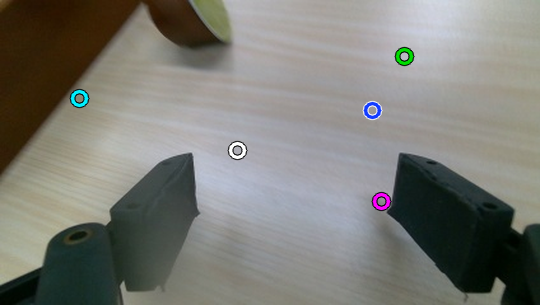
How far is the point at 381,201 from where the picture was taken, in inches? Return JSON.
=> {"estimate_in": 5.1}
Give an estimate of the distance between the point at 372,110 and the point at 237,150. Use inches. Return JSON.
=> {"estimate_in": 3.0}
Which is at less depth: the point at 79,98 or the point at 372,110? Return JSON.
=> {"estimate": "point at 372,110"}
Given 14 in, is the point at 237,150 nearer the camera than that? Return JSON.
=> {"estimate": true}
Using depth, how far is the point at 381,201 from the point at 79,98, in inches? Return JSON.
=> {"estimate_in": 7.6}
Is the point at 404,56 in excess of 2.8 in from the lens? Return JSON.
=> {"estimate": true}
